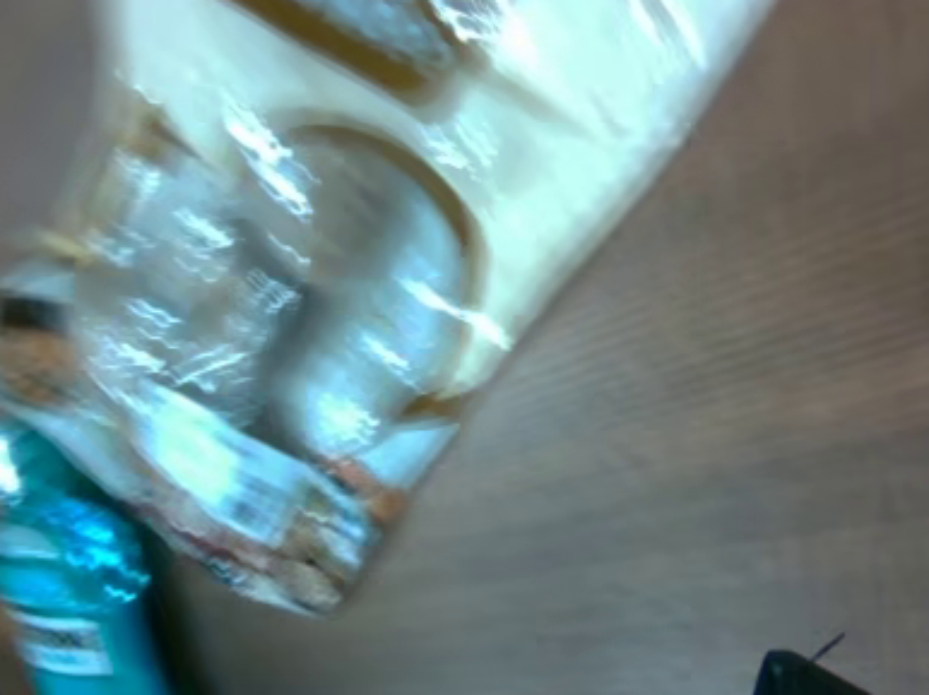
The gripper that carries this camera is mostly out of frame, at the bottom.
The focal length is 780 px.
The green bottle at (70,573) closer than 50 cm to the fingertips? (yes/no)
Yes.
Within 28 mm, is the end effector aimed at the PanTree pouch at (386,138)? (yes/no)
No.
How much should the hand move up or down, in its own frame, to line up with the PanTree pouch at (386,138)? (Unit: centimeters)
up by 5.0
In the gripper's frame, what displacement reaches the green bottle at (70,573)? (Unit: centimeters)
left by 11.3, down by 10.6, forward by 16.1
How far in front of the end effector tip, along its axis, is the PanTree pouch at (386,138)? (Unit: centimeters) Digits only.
12.7
